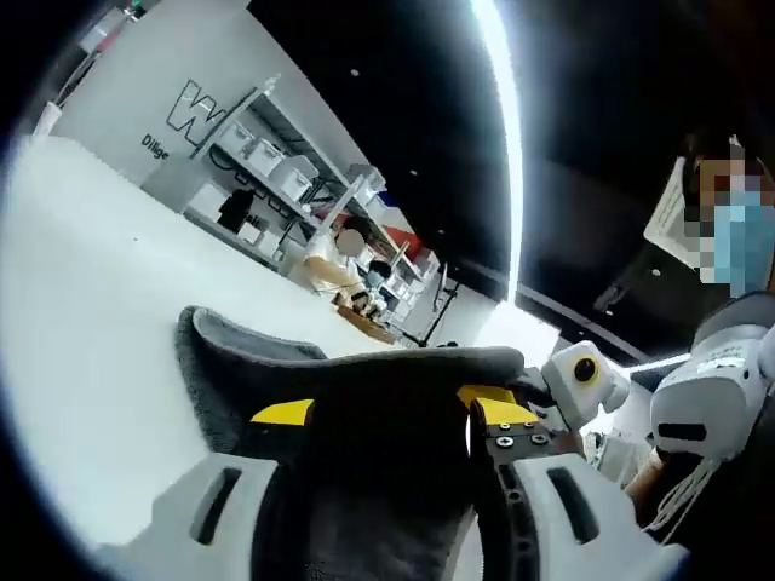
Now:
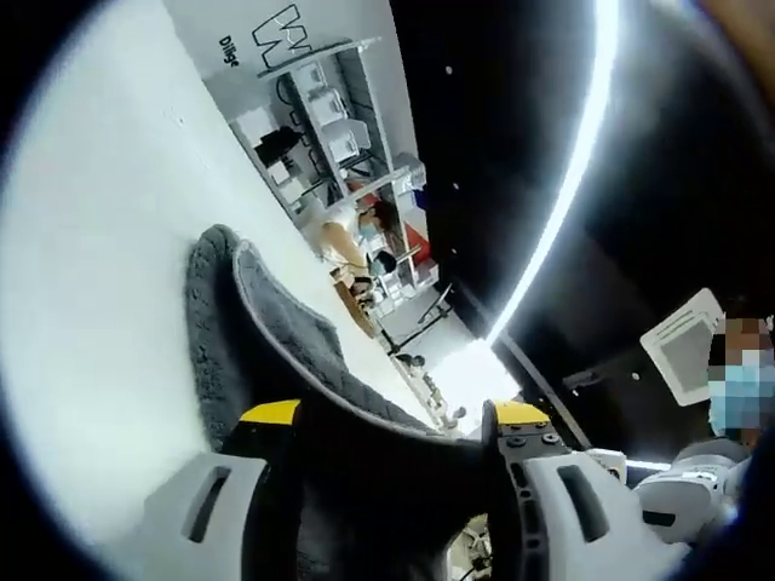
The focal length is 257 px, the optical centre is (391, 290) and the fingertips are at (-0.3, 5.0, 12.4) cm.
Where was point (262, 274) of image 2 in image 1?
[229, 327]
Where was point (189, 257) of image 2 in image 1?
[174, 335]
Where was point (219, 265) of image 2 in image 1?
[194, 331]
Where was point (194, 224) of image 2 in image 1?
[174, 311]
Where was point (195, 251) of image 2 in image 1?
[177, 330]
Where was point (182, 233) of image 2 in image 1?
[165, 321]
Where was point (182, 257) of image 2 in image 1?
[169, 337]
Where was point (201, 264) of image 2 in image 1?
[182, 337]
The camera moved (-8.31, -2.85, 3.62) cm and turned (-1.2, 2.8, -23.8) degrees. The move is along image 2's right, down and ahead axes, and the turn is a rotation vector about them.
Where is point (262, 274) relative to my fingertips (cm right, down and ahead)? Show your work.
Match in image 1: (229, 327)
Lens distortion: too large to triangulate
Depth by eye: about 18.5 cm
Right of the camera: about -10.3 cm
Down from the camera: about -1.2 cm
From the fingertips = (right, down, depth) - fingertips = (-10.3, -1.2, 18.5) - (-0.3, 5.0, 12.4) = (-10.0, -6.2, 6.1) cm
Between the fingers? no
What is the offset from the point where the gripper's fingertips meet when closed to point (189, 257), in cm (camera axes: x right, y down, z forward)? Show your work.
Match in image 1: (174, 335)
Lens distortion: too large to triangulate
Depth by eye: about 14.3 cm
Right of the camera: about -14.7 cm
Down from the camera: about -2.4 cm
From the fingertips = (right, down, depth) - fingertips = (-14.7, -2.4, 14.3) - (-0.3, 5.0, 12.4) = (-14.4, -7.4, 1.9) cm
Between the fingers? no
